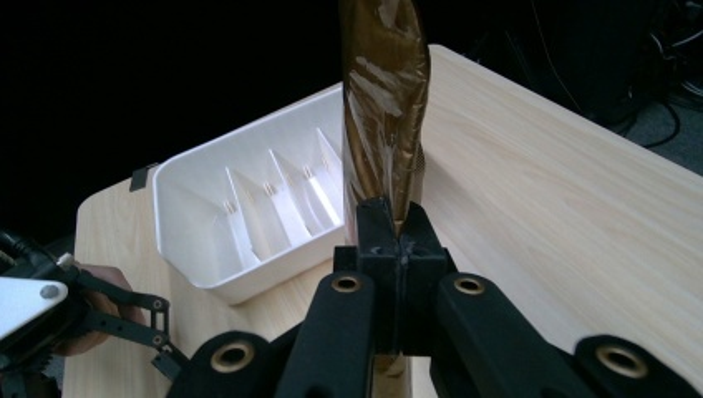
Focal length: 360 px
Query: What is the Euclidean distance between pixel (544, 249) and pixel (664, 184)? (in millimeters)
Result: It comes to 138 millimeters.
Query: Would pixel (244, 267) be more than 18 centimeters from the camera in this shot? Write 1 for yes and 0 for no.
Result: 1
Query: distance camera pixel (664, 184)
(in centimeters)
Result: Depth: 33.6 centimeters.
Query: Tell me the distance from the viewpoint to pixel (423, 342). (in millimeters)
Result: Approximately 79 millimeters.
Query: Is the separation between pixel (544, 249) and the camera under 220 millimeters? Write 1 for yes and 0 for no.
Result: 0
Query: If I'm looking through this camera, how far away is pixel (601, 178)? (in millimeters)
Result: It's 355 millimeters away.
